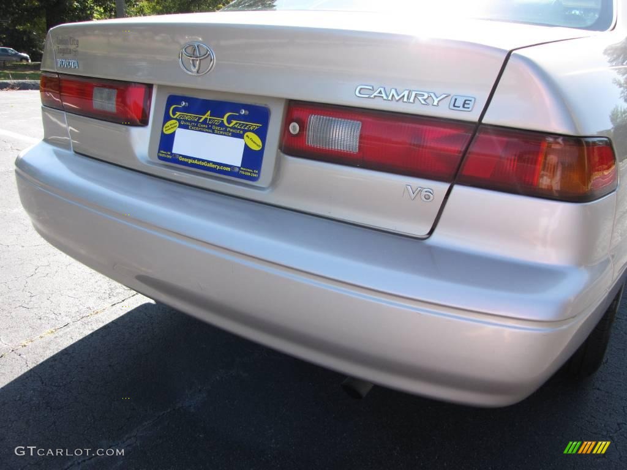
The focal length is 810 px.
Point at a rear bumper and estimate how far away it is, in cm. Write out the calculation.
Location: (318, 283)
Opposite edges: (20, 196), (573, 349)
Size in the image = sqrt((573 - 20)^2 + (349 - 196)^2) = 574 px
True size: about 130.8 cm
Depth = focal length * true size / size in the image = 810 * 130.8 / 574 = 184.6 cm
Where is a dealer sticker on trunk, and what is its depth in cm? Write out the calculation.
Location: (214, 136)
Opposite edges: (161, 126), (264, 145)
Size in the image = sqrt((264 - 161)^2 + (145 - 126)^2) = 105 px
True size: about 26.8 cm
Depth = focal length * true size / size in the image = 810 * 26.8 / 105 = 206.7 cm
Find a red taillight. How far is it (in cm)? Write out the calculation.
Location: (375, 139)
Opposite edges: (285, 128), (462, 150)
Size in the image = sqrt((462 - 285)^2 + (150 - 128)^2) = 178 px
True size: about 40.4 cm
Depth = focal length * true size / size in the image = 810 * 40.4 / 178 = 183.8 cm
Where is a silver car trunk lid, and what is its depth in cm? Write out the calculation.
Location: (297, 75)
Opposite edges: (42, 68), (580, 33)
Size in the image = sqrt((580 - 42)^2 + (68 - 33)^2) = 539 px
True size: about 127.7 cm
Depth = focal length * true size / size in the image = 810 * 127.7 / 539 = 191.9 cm
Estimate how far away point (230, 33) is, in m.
1.97
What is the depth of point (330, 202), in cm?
190.5
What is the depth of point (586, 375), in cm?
260.7
